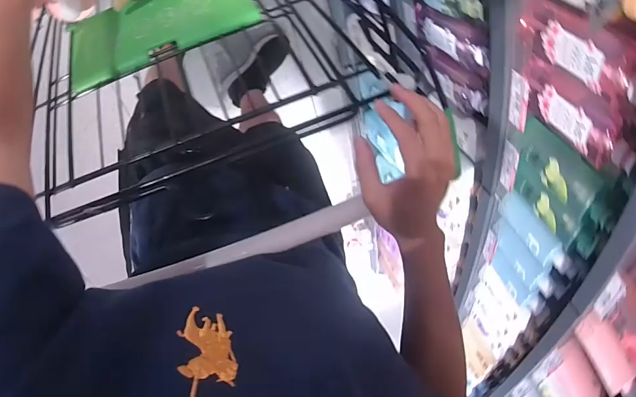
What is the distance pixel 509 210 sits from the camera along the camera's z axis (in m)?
0.799

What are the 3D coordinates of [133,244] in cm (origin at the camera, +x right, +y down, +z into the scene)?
(-24.8, 6.8, 50.6)

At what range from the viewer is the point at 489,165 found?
0.765 metres

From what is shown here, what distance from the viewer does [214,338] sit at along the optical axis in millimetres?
232

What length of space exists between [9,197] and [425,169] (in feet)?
1.080

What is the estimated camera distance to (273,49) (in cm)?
122.8

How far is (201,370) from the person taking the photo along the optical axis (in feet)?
0.666

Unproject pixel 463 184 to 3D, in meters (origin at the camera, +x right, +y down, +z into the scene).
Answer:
(0.389, -0.026, 1.019)

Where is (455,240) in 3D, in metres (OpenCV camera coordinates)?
(0.431, 0.137, 1.196)

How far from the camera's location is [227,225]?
0.517 m

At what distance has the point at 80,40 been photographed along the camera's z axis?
1.501ft

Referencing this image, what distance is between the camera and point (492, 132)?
702mm

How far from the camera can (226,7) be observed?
1.513ft
